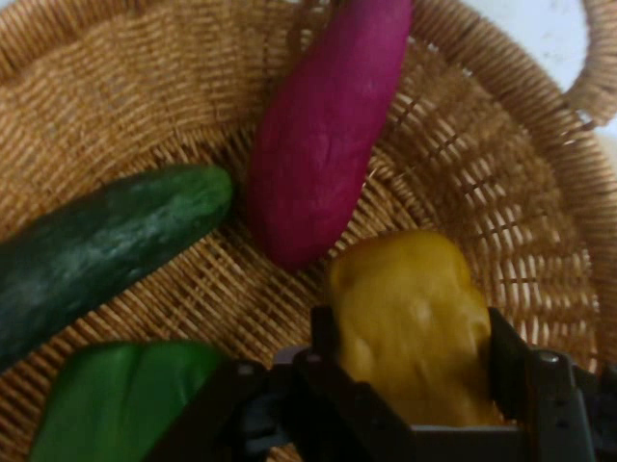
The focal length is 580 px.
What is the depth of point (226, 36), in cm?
23.3
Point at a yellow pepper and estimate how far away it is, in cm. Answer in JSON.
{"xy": [414, 326], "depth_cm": 16.1}
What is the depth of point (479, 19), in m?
0.203
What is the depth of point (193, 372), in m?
0.191
